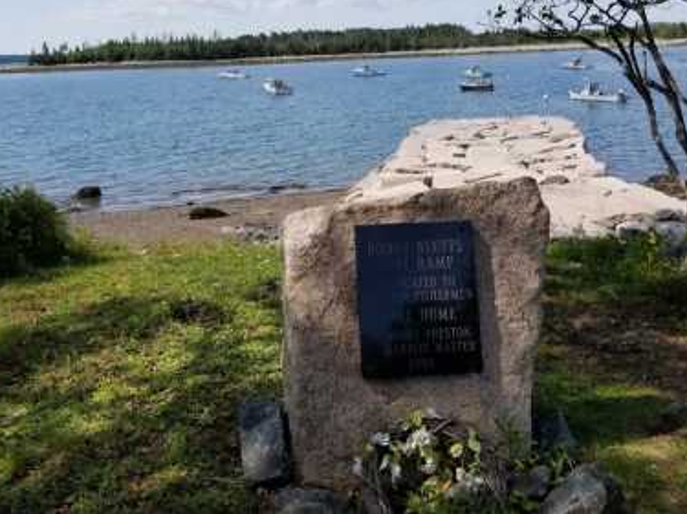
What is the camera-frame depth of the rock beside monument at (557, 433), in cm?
511.7
